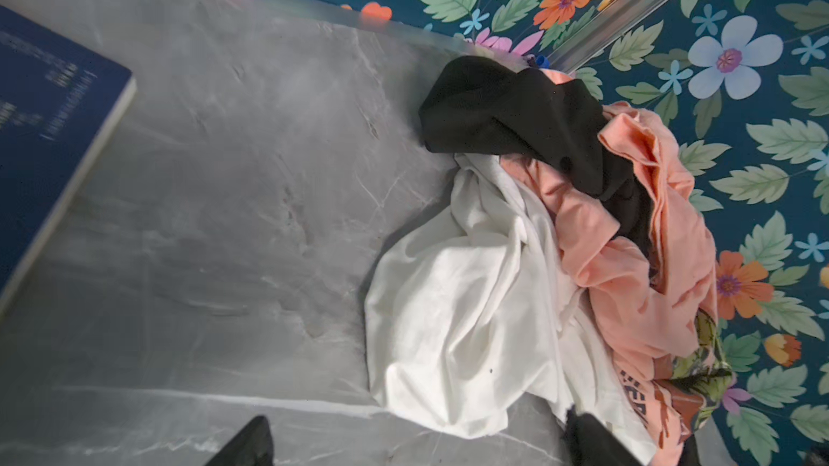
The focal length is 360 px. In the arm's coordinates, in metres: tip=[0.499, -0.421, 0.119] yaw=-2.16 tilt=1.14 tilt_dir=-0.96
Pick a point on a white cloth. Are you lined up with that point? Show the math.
White cloth: pixel (482, 329)
Going straight down, the gripper lands at: (290, 449)
Gap right in the image: about 0.081 m
Gap up in the image: about 0.053 m
Image right, in the arm's axes = (cos(yaw), sin(yaw)) = (cos(-2.16), sin(-2.16)) = (-0.556, -0.831)
Image up, in the arm's axes = (-sin(yaw), cos(yaw)) = (0.831, -0.556)
Move = gap right * image right + gap up * image up = 0.081 * (-0.556, -0.831) + 0.053 * (0.831, -0.556) = (-0.001, -0.097) m
Goal = tip + move = (0.499, -0.421) + (-0.001, -0.097) = (0.498, -0.518) m
Length of the move = sqrt((-0.001)^2 + (-0.097)^2) = 0.097 m
Lined up (within 0.02 m)? 0.097 >= 0.02, so no
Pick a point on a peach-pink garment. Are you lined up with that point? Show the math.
Peach-pink garment: pixel (643, 314)
Going straight down, the gripper lands at: (290, 449)
Gap right in the image: about 0.179 m
Gap up in the image: about 0.068 m
Image right, in the arm's axes = (cos(yaw), sin(yaw)) = (cos(-2.16), sin(-2.16)) = (-0.556, -0.831)
Image up, in the arm's axes = (-sin(yaw), cos(yaw)) = (0.831, -0.556)
Move = gap right * image right + gap up * image up = 0.179 * (-0.556, -0.831) + 0.068 * (0.831, -0.556) = (-0.043, -0.187) m
Goal = tip + move = (0.499, -0.421) + (-0.043, -0.187) = (0.456, -0.608) m
Length of the move = sqrt((-0.043)^2 + (-0.187)^2) = 0.192 m
Lined up (within 0.02 m)? 0.192 >= 0.02, so no
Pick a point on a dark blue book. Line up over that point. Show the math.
Dark blue book: pixel (29, 98)
Going straight down, the gripper lands at: (290, 449)
Gap right in the image: about -0.125 m
Gap up in the image: about 0.104 m
Image right, in the arm's axes = (cos(yaw), sin(yaw)) = (cos(-2.16), sin(-2.16)) = (-0.556, -0.831)
Image up, in the arm's axes = (-sin(yaw), cos(yaw)) = (0.831, -0.556)
Move = gap right * image right + gap up * image up = -0.125 * (-0.556, -0.831) + 0.104 * (0.831, -0.556) = (0.156, 0.046) m
Goal = tip + move = (0.499, -0.421) + (0.156, 0.046) = (0.655, -0.375) m
Length of the move = sqrt(0.156^2 + 0.046^2) = 0.163 m
Already lined up (within 0.02 m)? 0.163 >= 0.02, so no
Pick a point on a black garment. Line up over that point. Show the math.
Black garment: pixel (489, 110)
Going straight down, the gripper lands at: (290, 449)
Gap right in the image: about 0.065 m
Gap up in the image: about 0.173 m
Image right, in the arm's axes = (cos(yaw), sin(yaw)) = (cos(-2.16), sin(-2.16)) = (-0.556, -0.831)
Image up, in the arm's axes = (-sin(yaw), cos(yaw)) = (0.831, -0.556)
Move = gap right * image right + gap up * image up = 0.065 * (-0.556, -0.831) + 0.173 * (0.831, -0.556) = (0.108, -0.150) m
Goal = tip + move = (0.499, -0.421) + (0.108, -0.150) = (0.607, -0.571) m
Length of the move = sqrt(0.108^2 + (-0.150)^2) = 0.185 m
Already lined up (within 0.02 m)? 0.185 >= 0.02, so no
